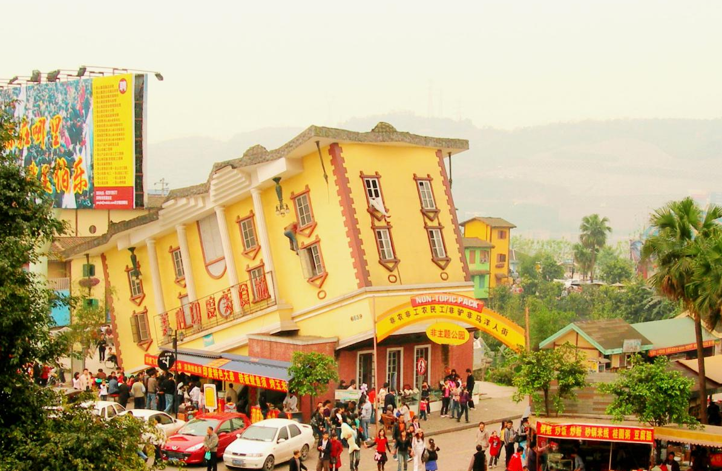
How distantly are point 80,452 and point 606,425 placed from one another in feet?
44.8

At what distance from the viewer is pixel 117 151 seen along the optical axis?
51061 mm

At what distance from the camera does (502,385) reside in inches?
1826

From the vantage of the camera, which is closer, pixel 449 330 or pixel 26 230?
pixel 26 230

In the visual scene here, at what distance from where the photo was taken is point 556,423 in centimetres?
2337

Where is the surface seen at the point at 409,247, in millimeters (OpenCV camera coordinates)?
(1976, 470, 36863)

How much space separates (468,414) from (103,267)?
875 inches

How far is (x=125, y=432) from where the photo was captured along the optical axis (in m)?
15.2

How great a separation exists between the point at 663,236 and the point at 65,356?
21.0m

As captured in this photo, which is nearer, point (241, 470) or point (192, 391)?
point (241, 470)

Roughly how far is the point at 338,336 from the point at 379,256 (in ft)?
11.4

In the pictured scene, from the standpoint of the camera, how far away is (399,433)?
2599 cm

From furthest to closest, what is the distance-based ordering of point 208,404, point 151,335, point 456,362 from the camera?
point 151,335 → point 456,362 → point 208,404

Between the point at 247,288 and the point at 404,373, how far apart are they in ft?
26.1

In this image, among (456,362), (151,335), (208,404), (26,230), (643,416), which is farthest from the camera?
(151,335)

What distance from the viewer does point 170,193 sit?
41.1 metres

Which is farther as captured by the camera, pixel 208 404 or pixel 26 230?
pixel 208 404

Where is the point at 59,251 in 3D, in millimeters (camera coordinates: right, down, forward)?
(-16974, 885, 50574)

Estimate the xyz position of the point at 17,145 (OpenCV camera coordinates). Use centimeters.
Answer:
(-2056, -539, 5378)

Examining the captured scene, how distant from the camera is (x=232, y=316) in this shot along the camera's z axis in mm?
39521

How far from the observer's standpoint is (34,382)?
15604mm

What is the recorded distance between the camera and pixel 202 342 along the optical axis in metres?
40.4

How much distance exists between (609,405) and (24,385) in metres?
17.3
